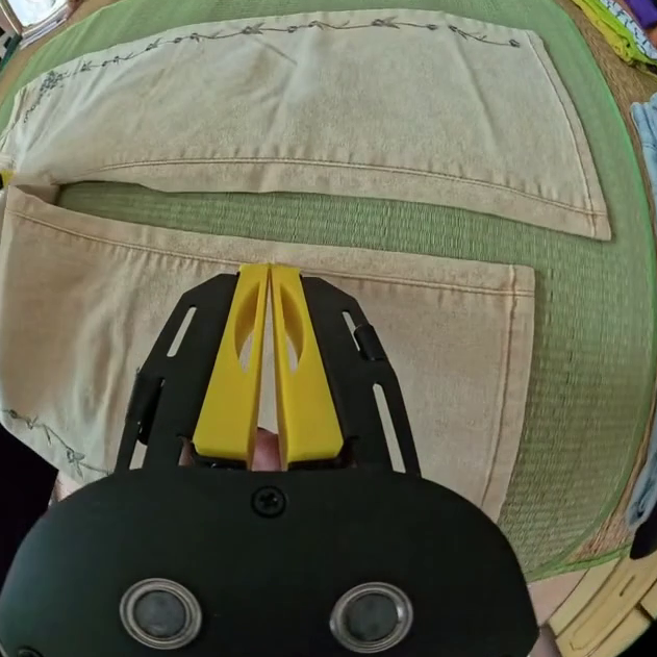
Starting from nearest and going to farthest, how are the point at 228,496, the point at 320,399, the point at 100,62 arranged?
1. the point at 228,496
2. the point at 320,399
3. the point at 100,62

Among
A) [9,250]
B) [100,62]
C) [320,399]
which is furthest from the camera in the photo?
[100,62]

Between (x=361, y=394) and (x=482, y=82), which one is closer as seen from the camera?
(x=361, y=394)

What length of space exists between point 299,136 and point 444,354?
0.171 m

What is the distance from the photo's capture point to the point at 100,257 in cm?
17.9

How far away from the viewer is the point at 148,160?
0.181 m

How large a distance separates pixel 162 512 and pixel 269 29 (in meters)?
0.347

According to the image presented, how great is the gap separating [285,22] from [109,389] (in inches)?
14.57

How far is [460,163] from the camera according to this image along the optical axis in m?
0.167

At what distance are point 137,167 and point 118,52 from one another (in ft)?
0.796

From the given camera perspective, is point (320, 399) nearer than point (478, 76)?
Yes

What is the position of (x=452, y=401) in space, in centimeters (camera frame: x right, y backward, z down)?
(7.4, -16.7, 4.4)

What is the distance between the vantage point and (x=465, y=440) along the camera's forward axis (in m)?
0.166

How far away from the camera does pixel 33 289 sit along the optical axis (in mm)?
162

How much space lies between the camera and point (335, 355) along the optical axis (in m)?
0.085

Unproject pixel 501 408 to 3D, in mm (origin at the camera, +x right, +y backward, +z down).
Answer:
(106, -164, 51)

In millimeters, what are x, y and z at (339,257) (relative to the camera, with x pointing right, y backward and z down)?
(8, -173, -42)

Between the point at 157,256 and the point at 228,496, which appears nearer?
the point at 228,496

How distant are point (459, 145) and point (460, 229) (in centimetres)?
6.2

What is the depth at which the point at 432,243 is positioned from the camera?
17.0 centimetres

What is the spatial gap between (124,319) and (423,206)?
22.2 cm

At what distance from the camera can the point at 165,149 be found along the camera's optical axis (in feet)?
0.593

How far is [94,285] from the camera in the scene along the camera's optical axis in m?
0.179
